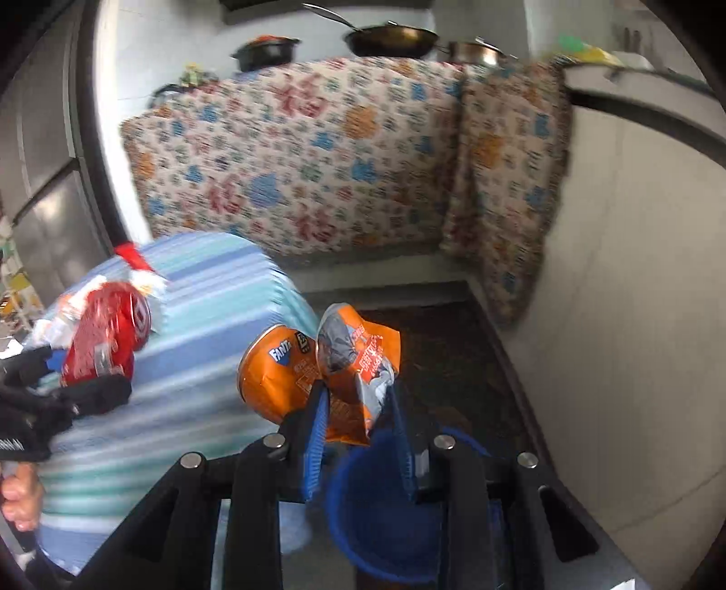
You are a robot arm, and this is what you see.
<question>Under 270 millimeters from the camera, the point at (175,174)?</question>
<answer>nope</answer>
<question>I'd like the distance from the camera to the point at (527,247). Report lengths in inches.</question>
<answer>19</answer>
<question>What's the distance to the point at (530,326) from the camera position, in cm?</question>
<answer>56</answer>
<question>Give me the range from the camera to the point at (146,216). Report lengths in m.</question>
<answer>0.65</answer>
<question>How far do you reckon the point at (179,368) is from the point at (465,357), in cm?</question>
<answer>77</answer>
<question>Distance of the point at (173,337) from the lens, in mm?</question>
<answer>281</answer>
